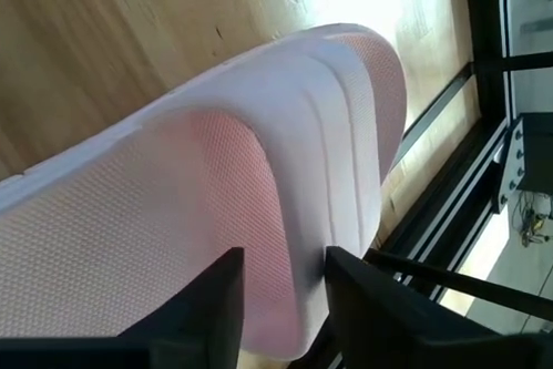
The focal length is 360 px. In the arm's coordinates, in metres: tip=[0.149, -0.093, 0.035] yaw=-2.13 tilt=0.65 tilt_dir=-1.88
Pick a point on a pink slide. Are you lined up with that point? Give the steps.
Pink slide: at (245, 165)
Spot straight below the gripper: (290, 261)
Error right in the image ~ 0.007 m, after correcting for the viewing angle (in raw pixels, the point is left of the landing spot)
Error up in the image ~ 0.026 m
Image right, in the arm's axes = (cos(yaw), sin(yaw)) = (cos(-2.13), sin(-2.13)) = (-0.531, -0.848)
Image up, in the arm's axes = (-sin(yaw), cos(yaw)) = (0.848, -0.531)
Move = error right * image right + error up * image up = 0.007 * (-0.531, -0.848) + 0.026 * (0.848, -0.531) = (0.018, -0.020) m
Target = tip + move = (0.149, -0.093) + (0.018, -0.020) = (0.167, -0.113) m
Length of the move = sqrt(0.018**2 + (-0.020)**2) = 0.027 m
Lined up (within 0.02 m)? 0.027 >= 0.02, so no
